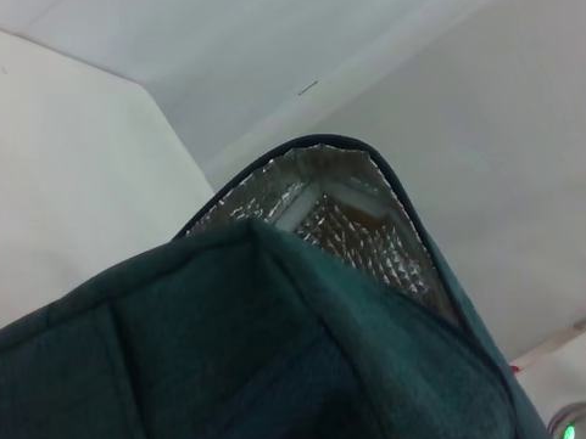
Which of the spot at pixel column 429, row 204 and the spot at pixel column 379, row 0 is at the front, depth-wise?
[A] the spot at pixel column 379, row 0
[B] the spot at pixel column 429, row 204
[A] the spot at pixel column 379, row 0
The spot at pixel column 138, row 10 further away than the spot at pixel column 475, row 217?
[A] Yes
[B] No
[B] No
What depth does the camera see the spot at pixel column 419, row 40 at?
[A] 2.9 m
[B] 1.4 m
[B] 1.4 m
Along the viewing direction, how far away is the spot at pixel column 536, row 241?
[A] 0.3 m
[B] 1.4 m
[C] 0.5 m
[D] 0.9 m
[B] 1.4 m
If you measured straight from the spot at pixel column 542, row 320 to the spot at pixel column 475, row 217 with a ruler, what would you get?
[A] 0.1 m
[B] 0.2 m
[B] 0.2 m
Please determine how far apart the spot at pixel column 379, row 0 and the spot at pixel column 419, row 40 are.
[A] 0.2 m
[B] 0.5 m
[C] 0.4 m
[C] 0.4 m
